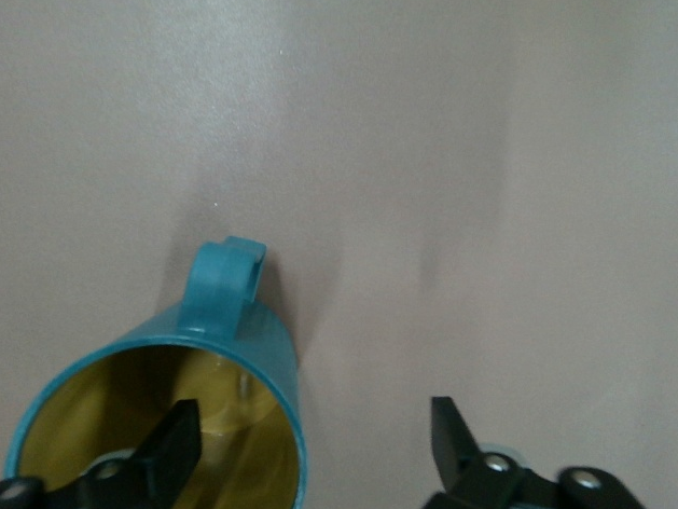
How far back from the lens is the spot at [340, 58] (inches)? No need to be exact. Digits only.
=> 8
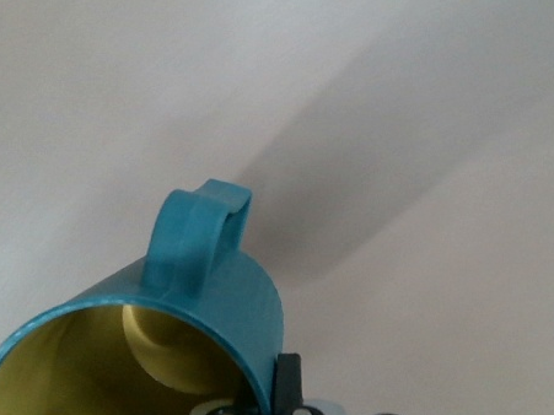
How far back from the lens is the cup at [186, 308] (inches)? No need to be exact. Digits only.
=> 5
